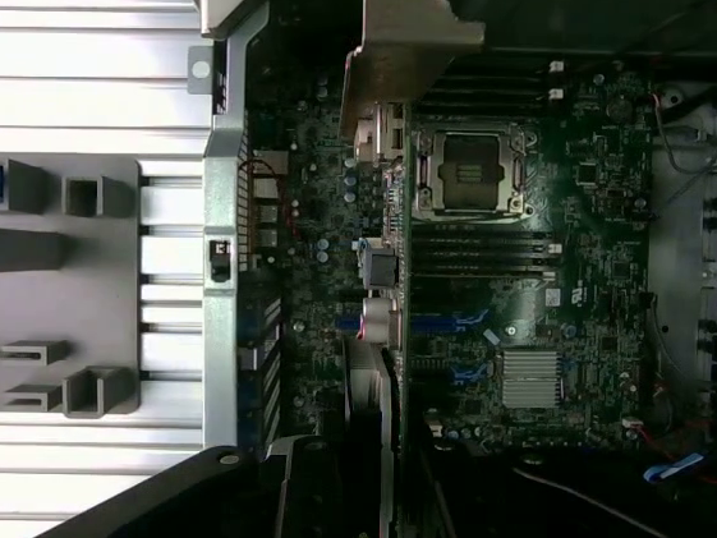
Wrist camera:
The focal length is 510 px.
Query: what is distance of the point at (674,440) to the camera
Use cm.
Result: Maybe 40.3 cm.
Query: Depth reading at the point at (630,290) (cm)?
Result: Estimated at 39.8 cm.
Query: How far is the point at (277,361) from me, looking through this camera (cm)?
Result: Its depth is about 36.9 cm.
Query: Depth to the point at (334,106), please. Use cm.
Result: Roughly 38.4 cm.
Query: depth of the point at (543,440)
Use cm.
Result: The depth is 40.1 cm.
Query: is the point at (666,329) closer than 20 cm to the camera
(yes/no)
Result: no
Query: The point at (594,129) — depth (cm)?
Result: That's 39.2 cm.
